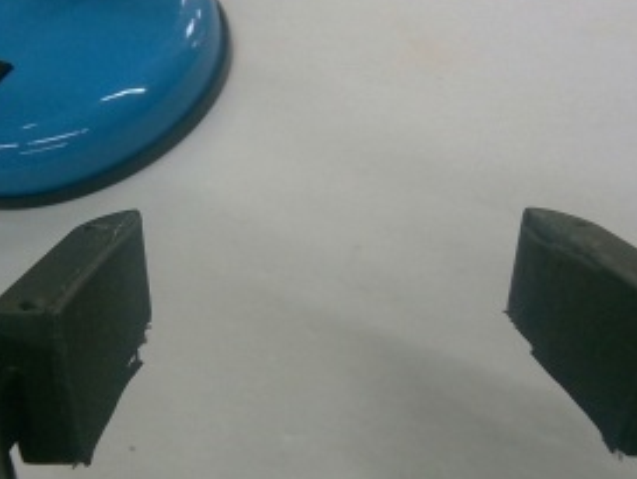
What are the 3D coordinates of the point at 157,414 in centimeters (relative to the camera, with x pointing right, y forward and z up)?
(-4.3, 13.2, -4.6)

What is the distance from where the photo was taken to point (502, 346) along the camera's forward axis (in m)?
0.136

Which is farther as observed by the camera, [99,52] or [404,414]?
[99,52]

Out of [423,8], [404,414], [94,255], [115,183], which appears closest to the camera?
[94,255]

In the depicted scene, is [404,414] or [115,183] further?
[115,183]

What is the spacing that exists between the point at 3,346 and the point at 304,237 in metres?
0.103

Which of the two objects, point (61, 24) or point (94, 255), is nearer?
point (94, 255)

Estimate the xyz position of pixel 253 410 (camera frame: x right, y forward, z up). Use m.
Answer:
(-0.017, 0.131, -0.044)

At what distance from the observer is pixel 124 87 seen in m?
0.174

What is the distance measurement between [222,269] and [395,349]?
0.057 meters

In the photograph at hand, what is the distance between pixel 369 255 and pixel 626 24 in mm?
148

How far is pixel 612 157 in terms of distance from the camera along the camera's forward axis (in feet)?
0.554

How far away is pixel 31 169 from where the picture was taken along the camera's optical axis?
16.7 cm

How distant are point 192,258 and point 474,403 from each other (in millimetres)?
91

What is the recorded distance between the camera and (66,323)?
6.6 cm

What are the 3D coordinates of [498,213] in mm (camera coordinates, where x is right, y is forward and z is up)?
(55, 160, 8)

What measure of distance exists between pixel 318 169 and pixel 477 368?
0.269ft

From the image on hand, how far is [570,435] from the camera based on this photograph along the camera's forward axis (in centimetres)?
12.3

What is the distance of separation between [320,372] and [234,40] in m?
0.153

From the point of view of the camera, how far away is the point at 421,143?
0.178 metres

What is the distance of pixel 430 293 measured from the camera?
146 mm

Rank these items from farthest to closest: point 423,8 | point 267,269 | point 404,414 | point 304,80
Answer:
point 423,8
point 304,80
point 267,269
point 404,414

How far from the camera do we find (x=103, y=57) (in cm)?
18.2
